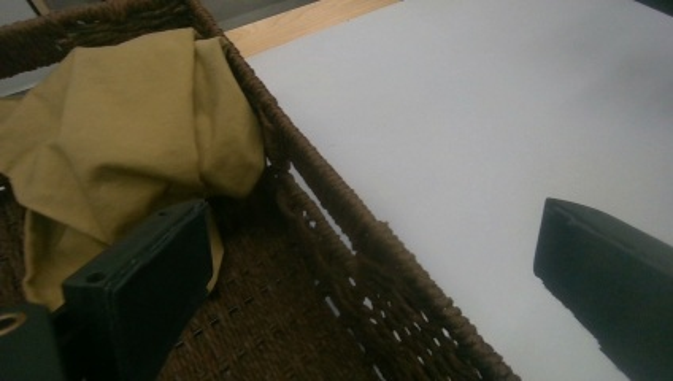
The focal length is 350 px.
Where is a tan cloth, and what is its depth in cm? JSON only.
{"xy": [129, 137], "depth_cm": 18.7}
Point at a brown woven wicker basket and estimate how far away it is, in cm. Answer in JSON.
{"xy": [326, 308], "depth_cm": 23.5}
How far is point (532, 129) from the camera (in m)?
0.348
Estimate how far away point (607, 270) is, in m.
0.068
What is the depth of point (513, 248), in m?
0.269
